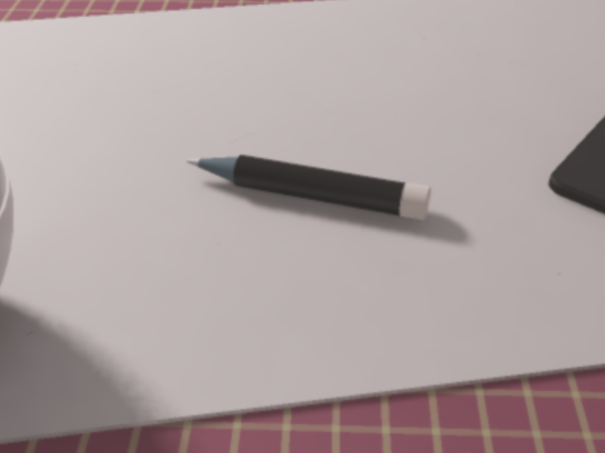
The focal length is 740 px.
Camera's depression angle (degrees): 41°
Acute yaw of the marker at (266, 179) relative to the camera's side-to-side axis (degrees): 17°
